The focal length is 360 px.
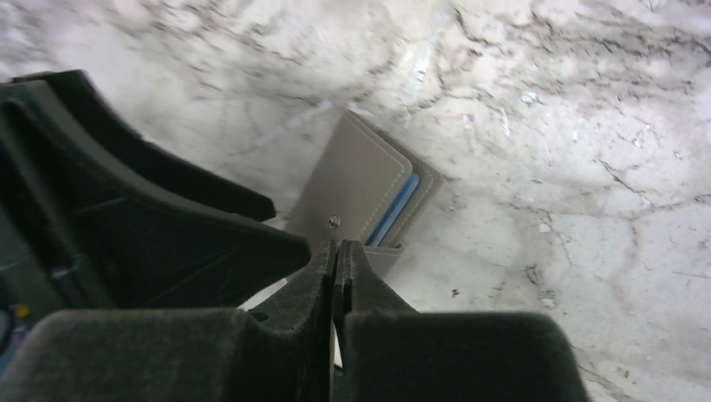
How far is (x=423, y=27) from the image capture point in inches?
8.15

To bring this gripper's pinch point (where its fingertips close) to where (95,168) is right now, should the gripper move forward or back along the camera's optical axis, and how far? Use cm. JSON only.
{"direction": "back", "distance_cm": 4.0}

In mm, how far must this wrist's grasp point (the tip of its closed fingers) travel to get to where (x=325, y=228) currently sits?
70

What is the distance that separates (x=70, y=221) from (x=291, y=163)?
148 mm

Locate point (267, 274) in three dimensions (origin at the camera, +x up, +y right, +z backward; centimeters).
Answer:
(-3.2, -4.2, -16.5)

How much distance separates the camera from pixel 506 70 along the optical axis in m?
0.198

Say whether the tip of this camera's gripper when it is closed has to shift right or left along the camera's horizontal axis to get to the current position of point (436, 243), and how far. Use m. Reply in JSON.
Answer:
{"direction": "right", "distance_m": 0.056}

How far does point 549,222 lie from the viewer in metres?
0.206

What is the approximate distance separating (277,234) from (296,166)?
0.093 m

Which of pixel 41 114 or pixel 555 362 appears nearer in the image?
pixel 555 362

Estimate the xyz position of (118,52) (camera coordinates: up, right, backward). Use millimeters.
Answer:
(116, -183, -274)

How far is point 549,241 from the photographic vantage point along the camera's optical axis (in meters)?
0.207

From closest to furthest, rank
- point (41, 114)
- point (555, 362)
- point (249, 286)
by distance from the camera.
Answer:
point (555, 362), point (41, 114), point (249, 286)

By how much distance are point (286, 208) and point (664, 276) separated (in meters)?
0.227

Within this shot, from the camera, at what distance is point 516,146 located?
204 mm

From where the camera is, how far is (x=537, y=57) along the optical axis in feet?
0.632

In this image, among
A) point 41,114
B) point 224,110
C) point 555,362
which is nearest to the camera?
point 555,362

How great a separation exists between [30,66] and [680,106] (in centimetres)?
46.0

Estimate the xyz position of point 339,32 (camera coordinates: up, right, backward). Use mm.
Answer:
(105, -11, -222)

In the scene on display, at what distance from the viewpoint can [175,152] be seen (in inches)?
10.83

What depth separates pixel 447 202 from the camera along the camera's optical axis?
0.221 m

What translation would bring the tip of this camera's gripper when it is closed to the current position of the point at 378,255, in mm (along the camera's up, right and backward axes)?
(-10, 18, -51)

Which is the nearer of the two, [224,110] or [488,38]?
[488,38]

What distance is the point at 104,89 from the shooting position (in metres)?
0.285

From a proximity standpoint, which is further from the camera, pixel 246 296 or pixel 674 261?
pixel 674 261

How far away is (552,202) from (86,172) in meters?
0.213

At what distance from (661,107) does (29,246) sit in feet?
0.881
